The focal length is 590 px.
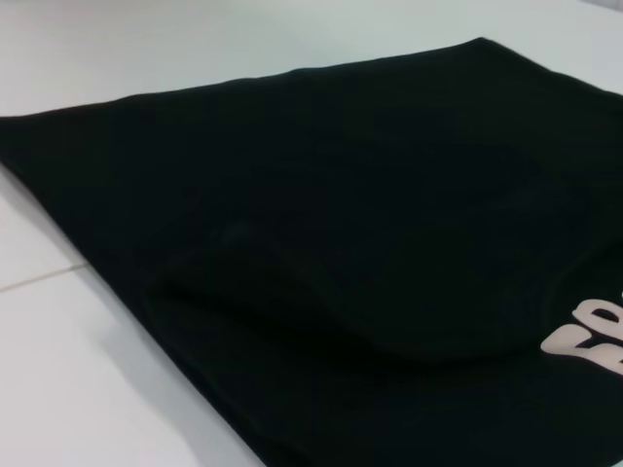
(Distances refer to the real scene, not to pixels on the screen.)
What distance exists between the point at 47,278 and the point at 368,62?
1.283 feet

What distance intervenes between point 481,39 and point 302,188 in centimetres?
38.4

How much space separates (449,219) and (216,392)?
0.615 feet

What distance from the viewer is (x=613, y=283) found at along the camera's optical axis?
331 mm

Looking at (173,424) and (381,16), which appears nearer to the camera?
(173,424)

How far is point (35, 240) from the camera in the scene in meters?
0.329

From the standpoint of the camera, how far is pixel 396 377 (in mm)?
264

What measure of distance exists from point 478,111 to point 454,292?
249 mm

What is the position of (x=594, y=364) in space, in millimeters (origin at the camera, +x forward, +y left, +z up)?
(274, -132, -58)

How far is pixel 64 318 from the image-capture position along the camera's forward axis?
282 mm

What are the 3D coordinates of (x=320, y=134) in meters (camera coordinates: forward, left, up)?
(0.455, -0.012, 0.078)

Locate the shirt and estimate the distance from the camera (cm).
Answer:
(341, 223), 36.1 cm

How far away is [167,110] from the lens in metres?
0.475

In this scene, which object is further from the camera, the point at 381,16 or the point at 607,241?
the point at 381,16

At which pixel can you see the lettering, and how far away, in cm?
(566, 341), 28.8 cm

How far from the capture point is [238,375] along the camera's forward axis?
25.6 cm

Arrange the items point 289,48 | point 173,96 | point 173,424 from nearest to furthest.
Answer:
point 173,424 < point 173,96 < point 289,48

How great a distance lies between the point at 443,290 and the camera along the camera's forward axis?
0.311 meters

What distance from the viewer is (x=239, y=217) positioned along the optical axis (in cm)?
35.9
